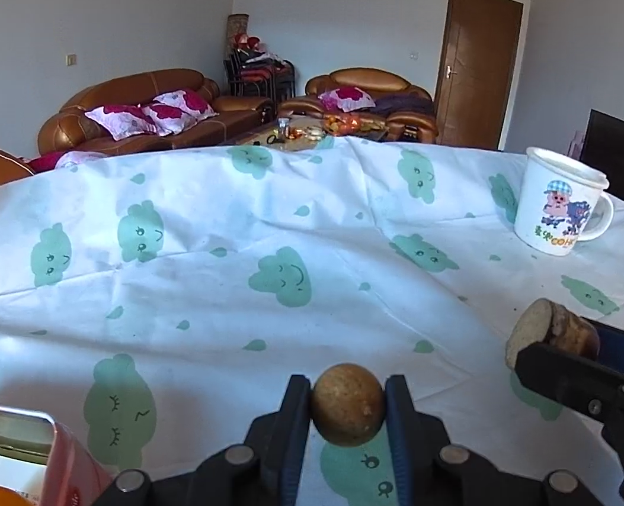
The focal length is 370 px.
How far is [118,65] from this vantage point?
2479mm

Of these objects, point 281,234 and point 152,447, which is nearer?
point 152,447

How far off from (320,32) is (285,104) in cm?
133.1

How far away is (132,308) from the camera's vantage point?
225 mm

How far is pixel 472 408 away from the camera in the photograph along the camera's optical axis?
0.165 metres

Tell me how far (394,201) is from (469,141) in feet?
13.878

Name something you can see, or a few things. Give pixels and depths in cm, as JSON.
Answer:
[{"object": "pink tin box", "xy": [61, 476], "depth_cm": 8.7}, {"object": "small round brown fruit", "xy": [348, 403], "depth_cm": 10.0}]

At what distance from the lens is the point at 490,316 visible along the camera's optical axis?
0.752 ft

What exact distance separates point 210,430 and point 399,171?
30.7 cm

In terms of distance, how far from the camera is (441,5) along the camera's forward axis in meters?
3.269

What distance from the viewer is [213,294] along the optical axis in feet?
0.800

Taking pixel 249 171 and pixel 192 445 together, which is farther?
pixel 249 171

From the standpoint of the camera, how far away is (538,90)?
2.904 meters

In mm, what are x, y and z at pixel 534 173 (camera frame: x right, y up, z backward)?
(222, 88, -312)

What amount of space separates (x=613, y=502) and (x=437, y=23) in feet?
14.775

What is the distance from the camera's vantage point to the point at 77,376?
168mm

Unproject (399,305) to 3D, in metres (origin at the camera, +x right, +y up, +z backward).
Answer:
(0.059, -0.035, -0.236)
